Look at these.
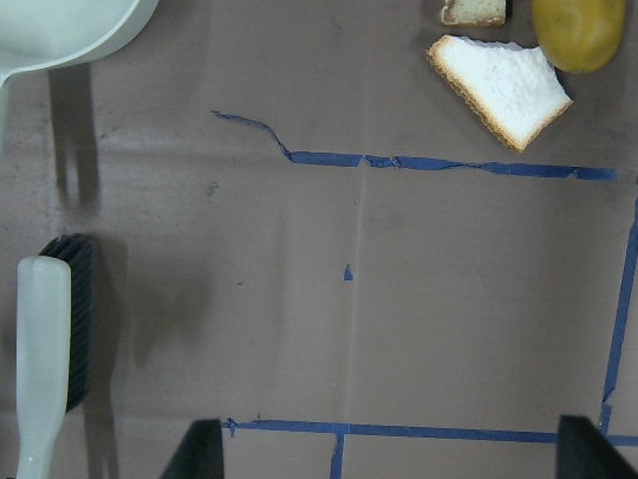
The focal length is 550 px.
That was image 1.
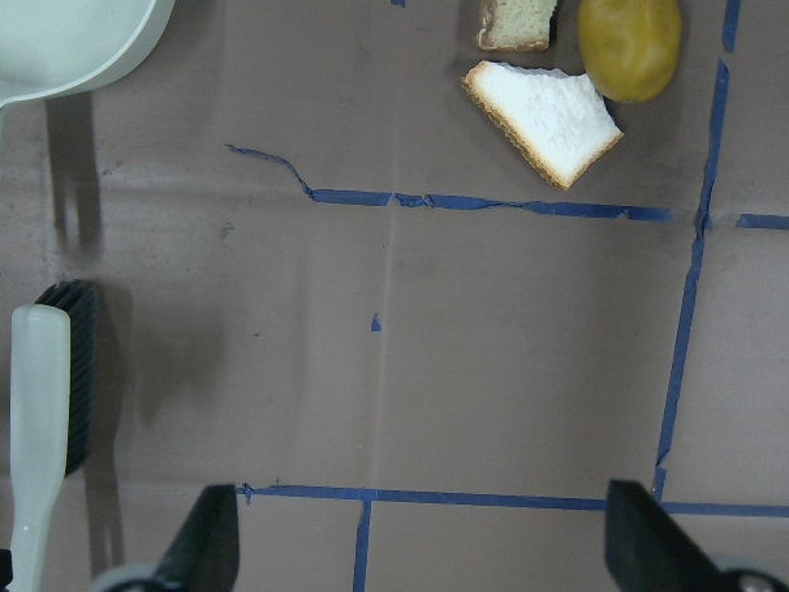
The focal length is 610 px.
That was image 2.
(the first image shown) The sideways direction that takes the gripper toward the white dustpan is left.
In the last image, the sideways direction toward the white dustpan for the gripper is left.
